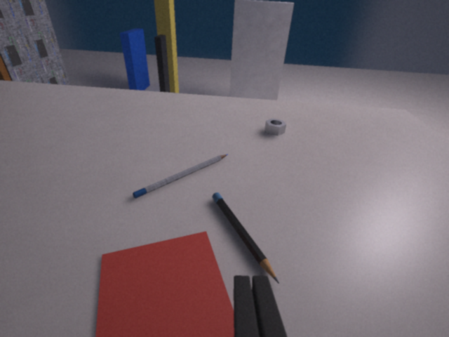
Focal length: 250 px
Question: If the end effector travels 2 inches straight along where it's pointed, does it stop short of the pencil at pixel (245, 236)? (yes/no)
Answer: yes

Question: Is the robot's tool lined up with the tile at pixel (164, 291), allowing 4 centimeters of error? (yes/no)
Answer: no

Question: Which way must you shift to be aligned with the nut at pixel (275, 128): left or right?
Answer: right

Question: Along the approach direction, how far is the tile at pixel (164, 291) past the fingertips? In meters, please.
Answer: 0.068 meters

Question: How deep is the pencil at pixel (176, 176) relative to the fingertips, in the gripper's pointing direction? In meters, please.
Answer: 0.185 meters

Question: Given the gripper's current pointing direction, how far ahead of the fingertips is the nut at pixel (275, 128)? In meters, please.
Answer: 0.305 meters

